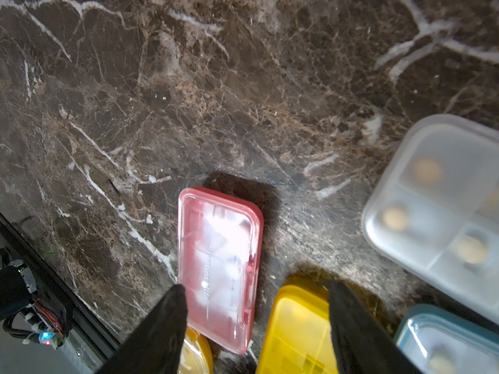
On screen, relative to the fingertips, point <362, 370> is lower.
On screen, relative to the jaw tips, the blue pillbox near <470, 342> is lower.
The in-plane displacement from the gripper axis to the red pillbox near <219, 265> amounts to 2.8 cm left and 4.9 cm down.
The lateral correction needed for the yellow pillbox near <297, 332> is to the right.
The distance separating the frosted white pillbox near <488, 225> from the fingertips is 10.3 cm.
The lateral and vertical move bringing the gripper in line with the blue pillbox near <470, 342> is 10.3 cm right and 3.7 cm down.
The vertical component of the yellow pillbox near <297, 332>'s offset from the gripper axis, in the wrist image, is 7.2 cm down.
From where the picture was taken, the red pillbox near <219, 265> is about 16.7 cm away.
